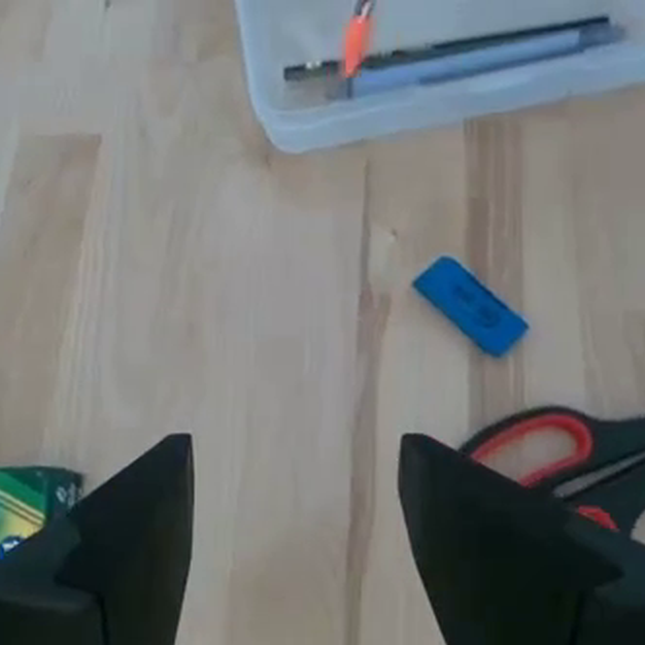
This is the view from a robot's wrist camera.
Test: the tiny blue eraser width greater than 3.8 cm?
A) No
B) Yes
A
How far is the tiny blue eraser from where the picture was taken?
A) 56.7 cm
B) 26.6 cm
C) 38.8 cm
B
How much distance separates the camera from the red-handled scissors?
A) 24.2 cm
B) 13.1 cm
A
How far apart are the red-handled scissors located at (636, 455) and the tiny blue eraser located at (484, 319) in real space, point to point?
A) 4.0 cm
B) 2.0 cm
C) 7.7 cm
C
